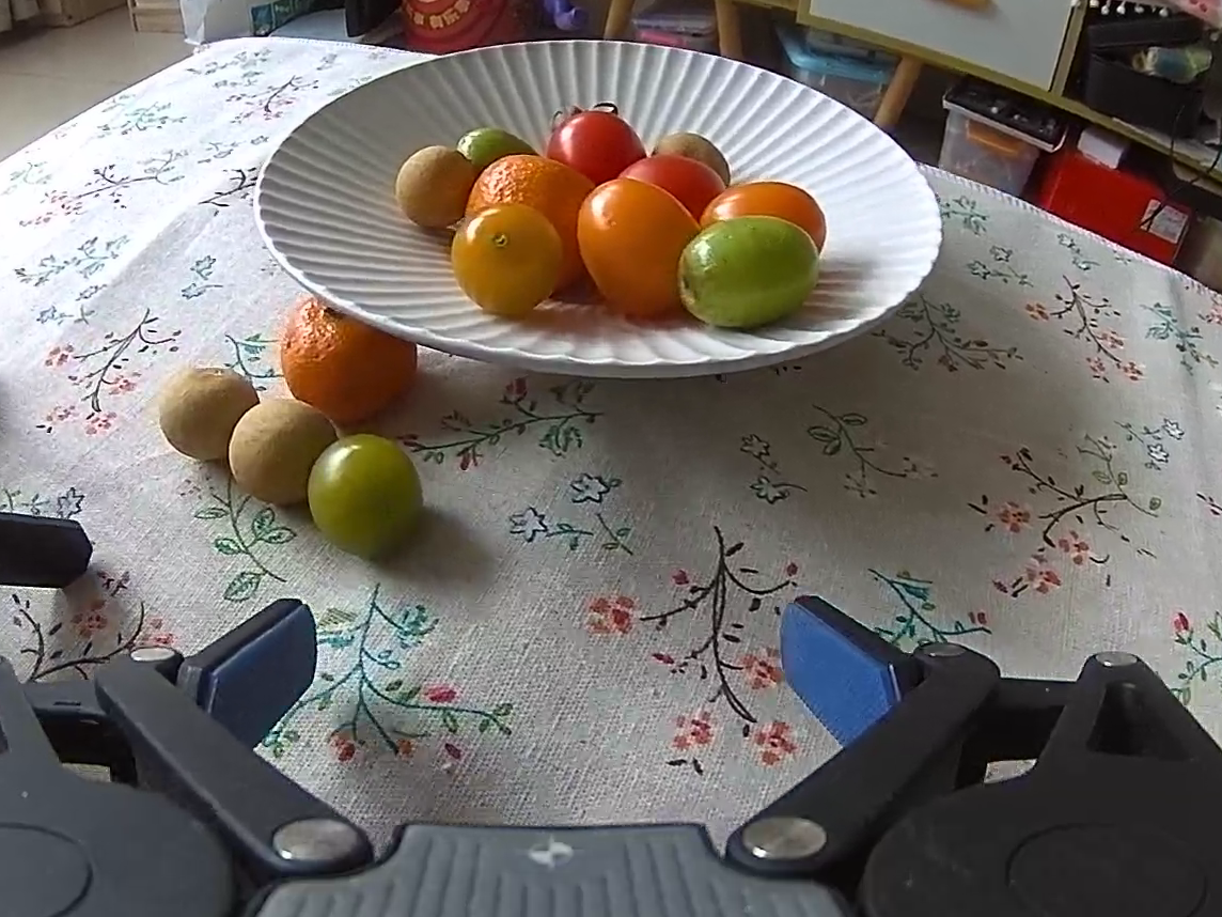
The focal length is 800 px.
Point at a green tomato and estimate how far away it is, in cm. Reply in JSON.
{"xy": [367, 495], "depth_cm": 16.8}
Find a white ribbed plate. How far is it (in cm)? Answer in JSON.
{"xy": [331, 224], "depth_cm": 22.3}
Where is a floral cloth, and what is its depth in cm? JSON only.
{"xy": [1074, 455], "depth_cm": 20.8}
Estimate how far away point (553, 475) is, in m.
0.20
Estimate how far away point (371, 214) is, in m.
0.24
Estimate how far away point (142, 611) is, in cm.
16.7
